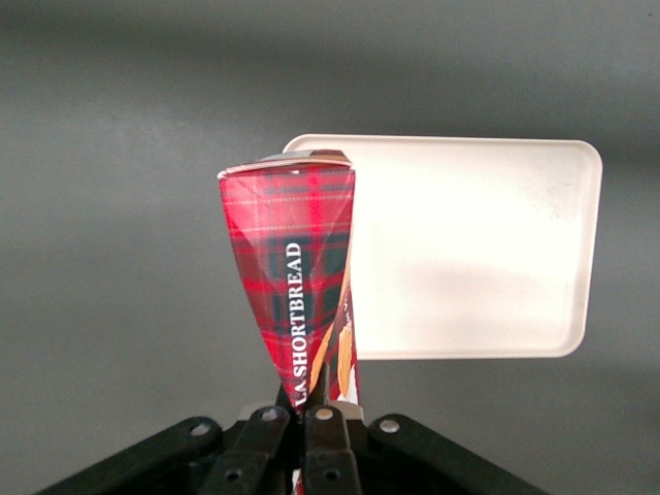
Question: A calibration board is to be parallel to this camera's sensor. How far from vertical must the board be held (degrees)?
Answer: 82

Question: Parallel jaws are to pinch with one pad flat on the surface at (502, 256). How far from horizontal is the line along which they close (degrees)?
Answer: 89

